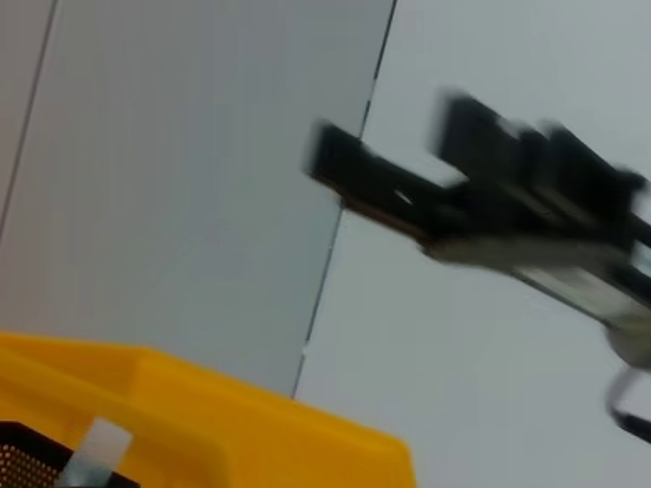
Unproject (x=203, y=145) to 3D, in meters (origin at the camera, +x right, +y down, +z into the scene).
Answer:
(-0.088, -0.071, 0.738)

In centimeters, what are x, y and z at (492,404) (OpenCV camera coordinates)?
(14.5, 14.0, 88.5)

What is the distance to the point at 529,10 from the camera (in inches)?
35.46

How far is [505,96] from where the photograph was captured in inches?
35.53

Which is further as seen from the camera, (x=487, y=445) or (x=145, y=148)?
(x=487, y=445)

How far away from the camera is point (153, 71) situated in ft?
2.198

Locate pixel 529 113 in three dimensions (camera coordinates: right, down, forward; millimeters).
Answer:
(175, -112, 894)

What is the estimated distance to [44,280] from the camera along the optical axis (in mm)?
622

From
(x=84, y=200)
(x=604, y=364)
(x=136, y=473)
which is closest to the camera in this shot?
(x=136, y=473)

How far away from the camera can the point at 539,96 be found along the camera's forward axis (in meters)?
0.891

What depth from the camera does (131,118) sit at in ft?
2.169

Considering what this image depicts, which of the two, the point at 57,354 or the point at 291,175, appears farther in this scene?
the point at 291,175

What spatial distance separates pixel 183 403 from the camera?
1.836ft

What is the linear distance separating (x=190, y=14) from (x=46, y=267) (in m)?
0.199

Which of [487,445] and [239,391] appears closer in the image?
[239,391]

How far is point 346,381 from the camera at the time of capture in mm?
937

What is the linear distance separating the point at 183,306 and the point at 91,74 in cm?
20.9

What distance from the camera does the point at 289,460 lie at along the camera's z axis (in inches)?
20.36

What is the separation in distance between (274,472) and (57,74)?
0.262 meters

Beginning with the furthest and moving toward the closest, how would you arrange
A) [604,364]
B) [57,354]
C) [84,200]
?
[604,364] → [84,200] → [57,354]

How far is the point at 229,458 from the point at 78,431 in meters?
0.085

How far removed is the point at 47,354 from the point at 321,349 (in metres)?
0.447

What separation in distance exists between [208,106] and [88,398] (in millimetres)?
353
